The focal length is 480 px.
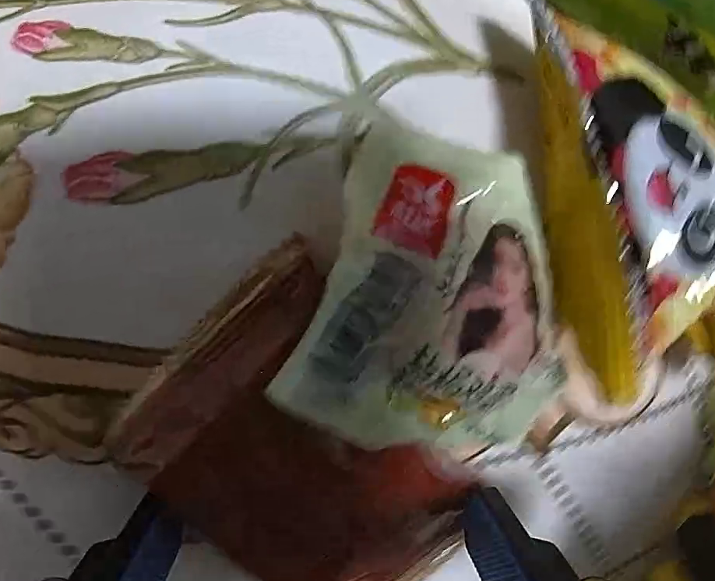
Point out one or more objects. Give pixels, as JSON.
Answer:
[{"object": "dark red snack packet", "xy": [287, 500]}]

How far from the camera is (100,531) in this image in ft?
0.297

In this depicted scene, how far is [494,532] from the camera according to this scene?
9.2cm

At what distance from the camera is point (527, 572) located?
7.5cm

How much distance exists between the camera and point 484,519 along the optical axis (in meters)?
0.098

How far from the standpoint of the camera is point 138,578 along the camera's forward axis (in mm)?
72

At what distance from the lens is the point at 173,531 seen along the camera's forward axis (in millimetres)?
93

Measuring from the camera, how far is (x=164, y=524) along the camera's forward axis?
0.090 meters
